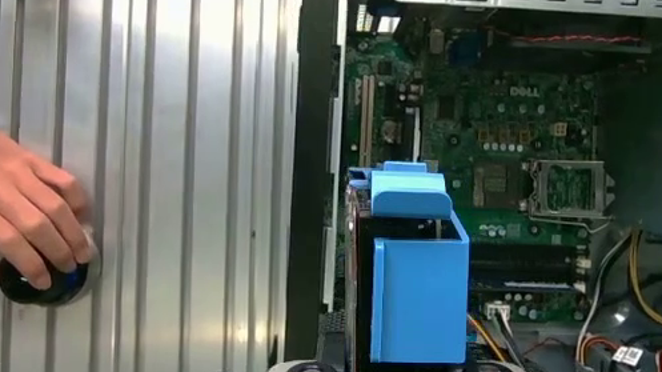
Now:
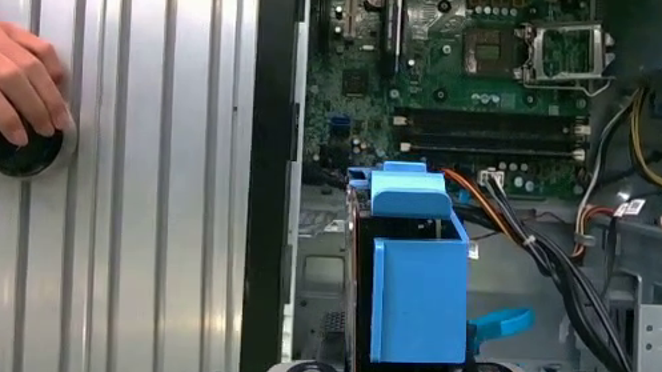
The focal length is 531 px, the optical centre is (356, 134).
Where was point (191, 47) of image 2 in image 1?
[209, 173]
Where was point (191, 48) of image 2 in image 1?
[209, 175]
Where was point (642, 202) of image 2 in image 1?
[639, 351]
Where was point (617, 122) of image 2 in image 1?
[616, 253]
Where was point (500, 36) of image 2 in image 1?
[506, 170]
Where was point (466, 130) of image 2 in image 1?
[474, 262]
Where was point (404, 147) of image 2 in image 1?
hidden
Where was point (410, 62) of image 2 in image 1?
hidden
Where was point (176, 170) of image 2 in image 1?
[196, 292]
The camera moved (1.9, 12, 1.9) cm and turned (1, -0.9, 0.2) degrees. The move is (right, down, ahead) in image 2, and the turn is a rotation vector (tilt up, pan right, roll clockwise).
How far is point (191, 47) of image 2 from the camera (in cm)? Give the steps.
Match in image 1: (209, 173)
Lens distortion: small
Without the rotation = (209, 173) rotated by (-1, 0.9, -0.2) degrees = (218, 183)
Parallax in y = 183 - 47 = 136 px
Pixels from centre = 183 - 134 = 49 px
Depth = (focal length * move down - pixels from centre * move ahead) / parallax = (531 * 12 - 49 * 1.9) / 136 = (6372 - 93.1) / 136 = 6278.9 / 136 = 46.2 cm
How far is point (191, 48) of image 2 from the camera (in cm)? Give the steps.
Match in image 1: (209, 175)
Lens distortion: small
Without the rotation = (209, 175) rotated by (-1, 0.9, -0.2) degrees = (218, 185)
Parallax in y = 185 - 48 = 137 px
Pixels from centre = 185 - 134 = 51 px
Depth = (focal length * move down - pixels from centre * move ahead) / parallax = (531 * 12 - 51 * 1.9) / 137 = (6372 - 96.9) / 137 = 6275.1 / 137 = 45.8 cm
